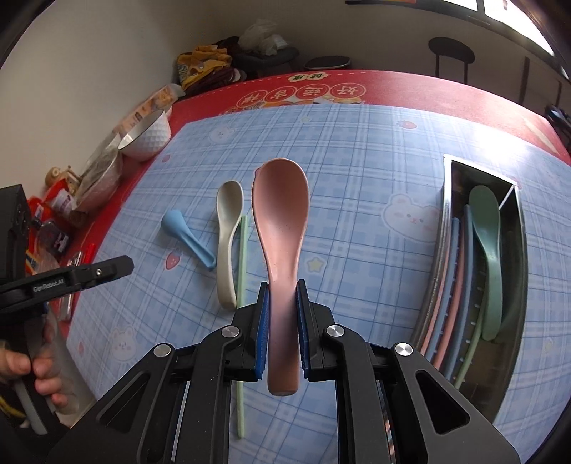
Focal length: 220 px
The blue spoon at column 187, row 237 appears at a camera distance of 9.8 inches.
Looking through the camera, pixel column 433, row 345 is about 4.9 inches away.
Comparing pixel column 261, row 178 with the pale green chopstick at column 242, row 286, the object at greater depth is the pale green chopstick at column 242, row 286.
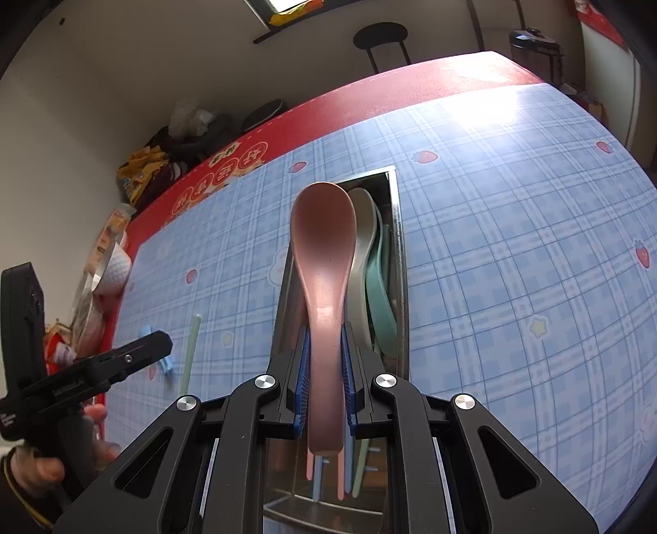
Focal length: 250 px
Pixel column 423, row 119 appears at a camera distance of 11.0 inches.
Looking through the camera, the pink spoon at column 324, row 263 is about 5.3 inches away.
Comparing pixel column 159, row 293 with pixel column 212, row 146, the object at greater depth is pixel column 212, row 146.
